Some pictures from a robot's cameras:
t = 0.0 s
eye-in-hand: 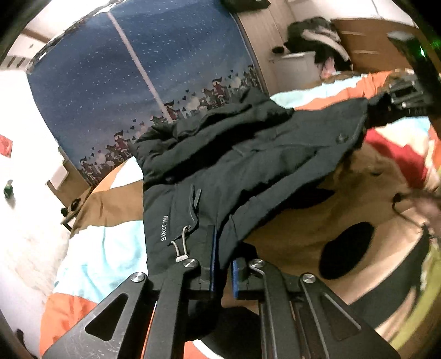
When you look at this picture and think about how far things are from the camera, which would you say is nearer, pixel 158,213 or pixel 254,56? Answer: Pixel 158,213.
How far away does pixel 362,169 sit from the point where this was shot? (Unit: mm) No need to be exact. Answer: 251 millimetres.
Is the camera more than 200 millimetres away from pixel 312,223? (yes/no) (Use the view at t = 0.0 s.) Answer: Yes.
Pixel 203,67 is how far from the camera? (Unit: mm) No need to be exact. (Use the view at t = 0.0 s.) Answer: 908 millimetres.
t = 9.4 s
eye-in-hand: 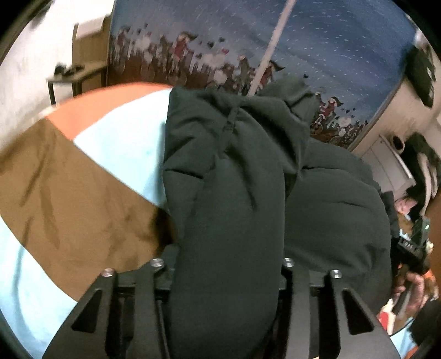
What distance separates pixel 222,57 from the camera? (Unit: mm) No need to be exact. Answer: 544 millimetres.
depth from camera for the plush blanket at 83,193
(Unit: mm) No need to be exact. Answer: 148 millimetres.
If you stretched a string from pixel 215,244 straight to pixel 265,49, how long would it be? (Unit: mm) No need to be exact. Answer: 726 millimetres.
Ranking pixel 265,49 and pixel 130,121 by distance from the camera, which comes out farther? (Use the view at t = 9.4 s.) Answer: Pixel 265,49.
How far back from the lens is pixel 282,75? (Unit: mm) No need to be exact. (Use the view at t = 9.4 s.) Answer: 576 millimetres.
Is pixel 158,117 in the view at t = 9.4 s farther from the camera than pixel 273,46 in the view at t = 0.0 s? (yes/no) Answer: No.
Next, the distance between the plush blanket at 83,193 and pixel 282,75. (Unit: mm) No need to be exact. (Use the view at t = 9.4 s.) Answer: 767 millimetres.
